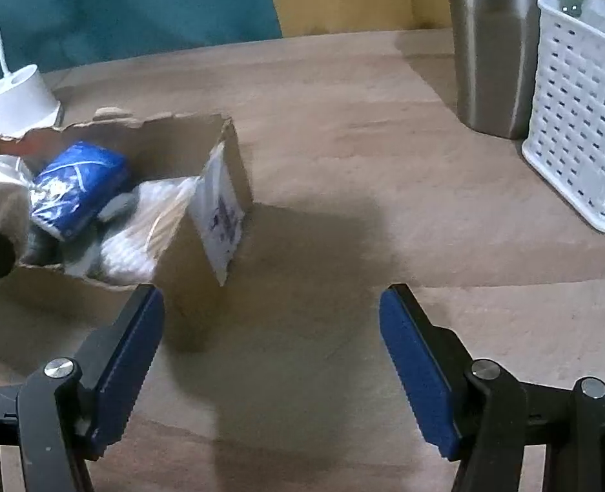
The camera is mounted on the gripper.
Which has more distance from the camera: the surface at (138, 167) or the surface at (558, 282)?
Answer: the surface at (138, 167)
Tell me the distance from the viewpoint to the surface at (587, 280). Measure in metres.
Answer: 0.186 m
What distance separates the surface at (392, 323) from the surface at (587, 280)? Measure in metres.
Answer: 0.159 m
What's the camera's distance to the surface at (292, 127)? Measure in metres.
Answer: 0.320 m
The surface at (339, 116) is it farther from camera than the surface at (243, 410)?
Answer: yes
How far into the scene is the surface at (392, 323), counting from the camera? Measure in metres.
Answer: 0.108 m
